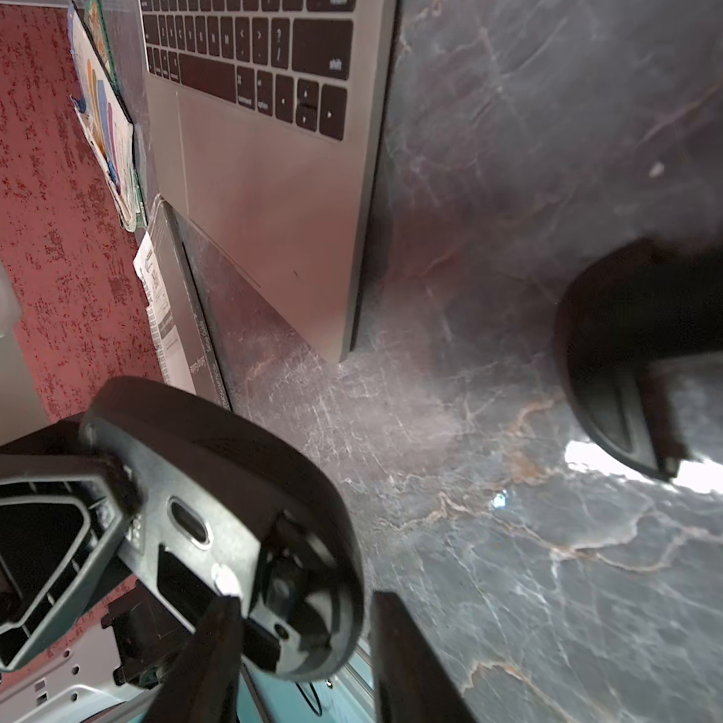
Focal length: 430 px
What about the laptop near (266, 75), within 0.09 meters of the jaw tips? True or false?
False.
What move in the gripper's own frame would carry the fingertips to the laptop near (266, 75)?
Left 0.017 meters / up 0.115 meters / forward 0.174 meters.
